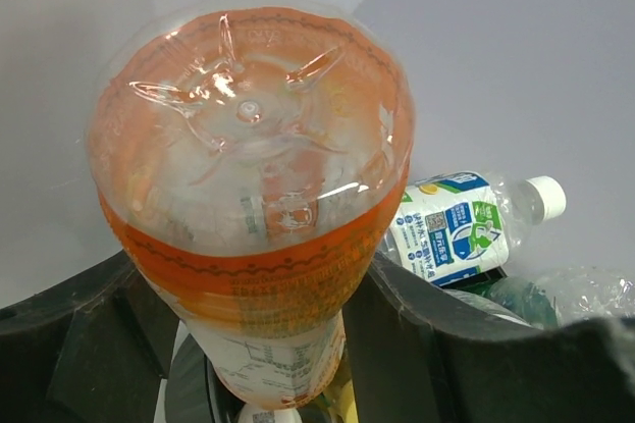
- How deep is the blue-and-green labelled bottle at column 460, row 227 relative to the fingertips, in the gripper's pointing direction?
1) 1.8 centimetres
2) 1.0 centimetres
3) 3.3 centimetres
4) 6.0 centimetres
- 4
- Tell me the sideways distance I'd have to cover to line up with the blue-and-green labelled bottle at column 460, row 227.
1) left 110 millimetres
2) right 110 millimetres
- 2
